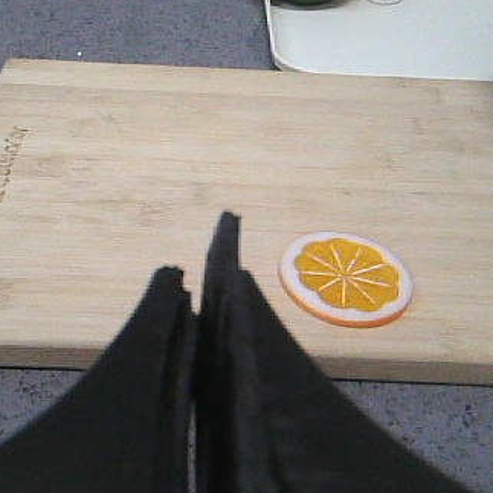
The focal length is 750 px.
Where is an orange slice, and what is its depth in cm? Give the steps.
Location: (347, 278)
Opposite edges: (281, 258), (410, 301)
Size in the image = √((410 − 281)² + (301 − 258)²) = 136 px
Actual size ≈ 5.8 cm
Distance = focal length × actual size / size in the image = 750 × 5.8 / 136 = 32.0 cm
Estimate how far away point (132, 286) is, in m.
0.325
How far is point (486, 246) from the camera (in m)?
0.360
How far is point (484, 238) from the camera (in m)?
0.365
